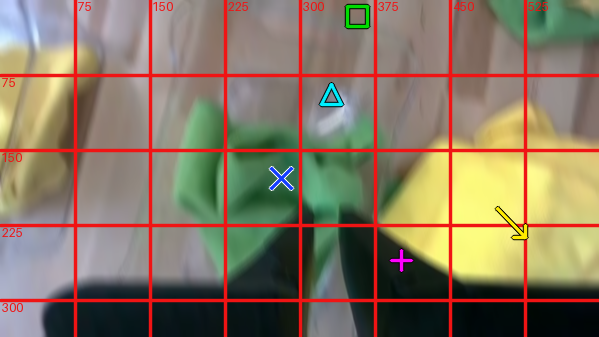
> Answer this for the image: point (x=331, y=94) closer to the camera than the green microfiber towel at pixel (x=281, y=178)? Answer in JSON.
{"answer": false}
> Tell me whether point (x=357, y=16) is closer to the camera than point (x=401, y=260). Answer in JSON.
{"answer": false}
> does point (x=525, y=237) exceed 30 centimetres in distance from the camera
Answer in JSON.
{"answer": false}
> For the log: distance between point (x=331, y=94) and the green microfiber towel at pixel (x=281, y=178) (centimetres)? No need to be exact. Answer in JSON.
{"answer_cm": 11}
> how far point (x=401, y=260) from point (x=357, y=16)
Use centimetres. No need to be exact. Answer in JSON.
{"answer_cm": 30}
